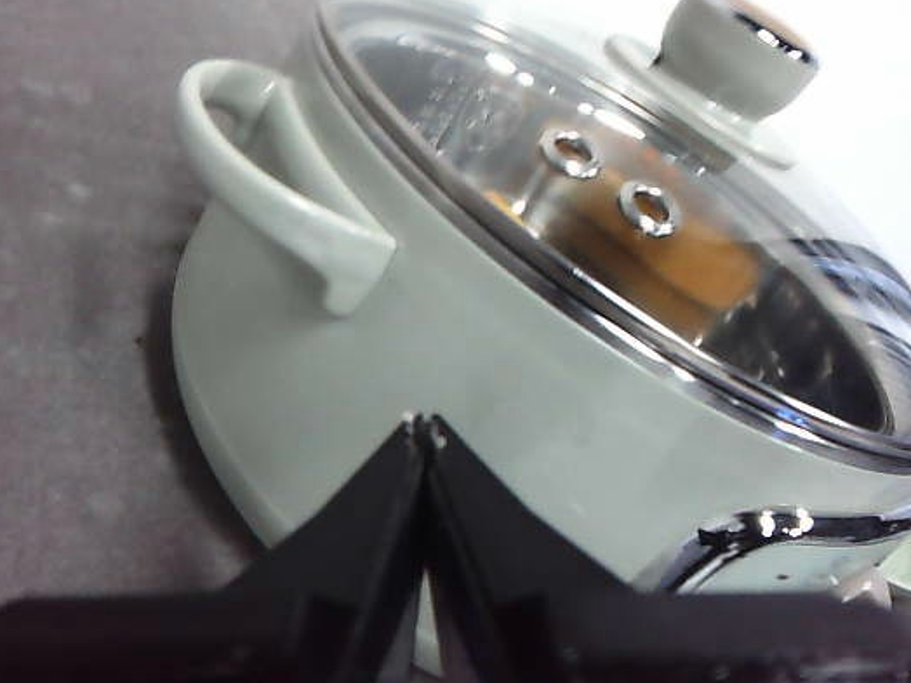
Where is the knob left-right relative to the gripper fingers, and how far?
A) right by 8.7 centimetres B) left by 8.7 centimetres
Answer: A) right by 8.7 centimetres
Should the gripper go up or down in the onboard camera view so it's aimed squarely at the knob?
A) down B) up
Answer: B) up
how far is the knob in front of gripper along the direction its pointing
A) 12.3 centimetres B) 21.4 centimetres
Answer: A) 12.3 centimetres
